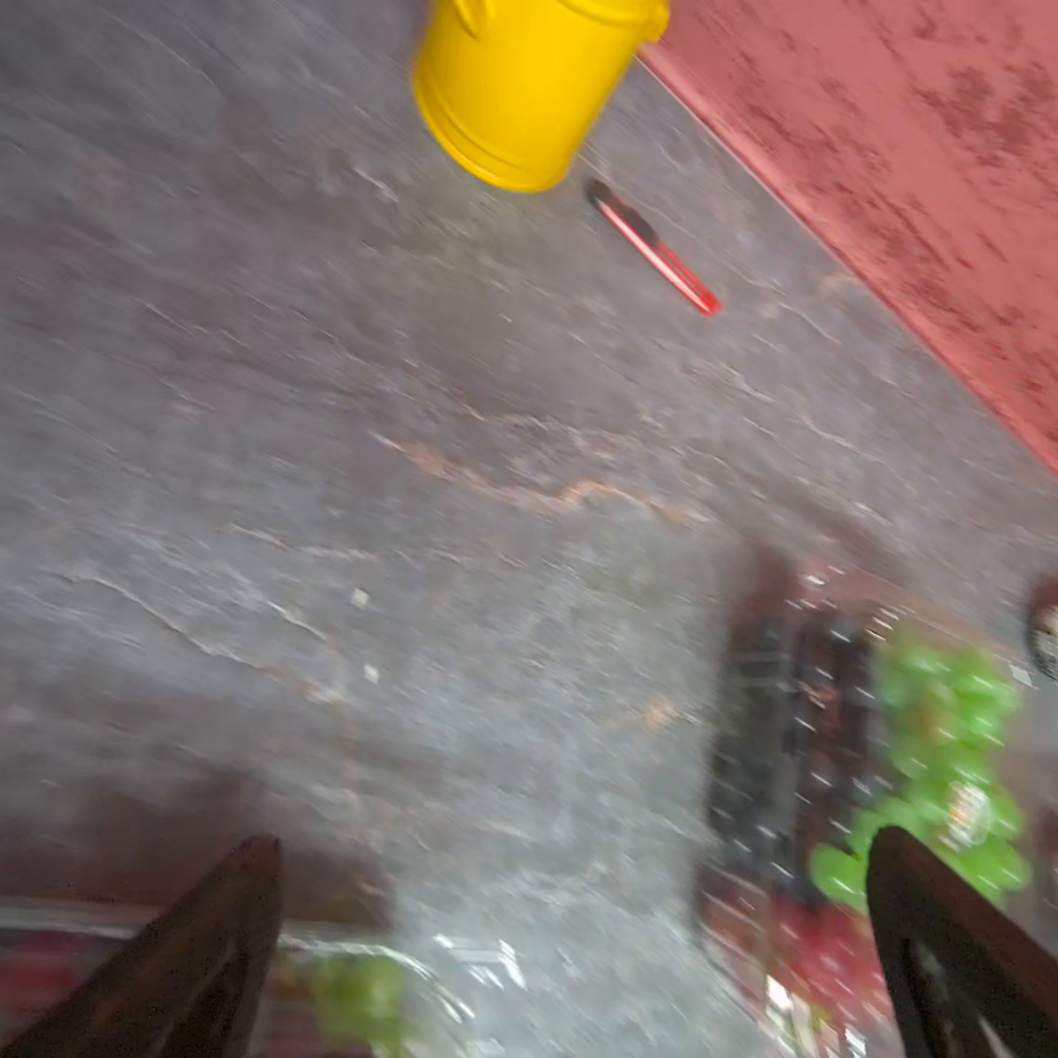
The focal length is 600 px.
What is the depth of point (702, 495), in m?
0.343
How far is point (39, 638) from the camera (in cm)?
19.8
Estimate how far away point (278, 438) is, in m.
0.244
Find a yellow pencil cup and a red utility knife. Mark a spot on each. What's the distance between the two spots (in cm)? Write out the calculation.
Yellow pencil cup: pixel (520, 68), depth ≈ 25.6 cm
Red utility knife: pixel (608, 204), depth ≈ 34.4 cm
Offset in the image plane ≈ 4.4 cm
Depth offset = 34.4 − 25.6 = 8.8 cm
Straight-line distance = √(offset in the image plane² + depth offset²) = √(4.4² + 8.8²) = 9.8 cm
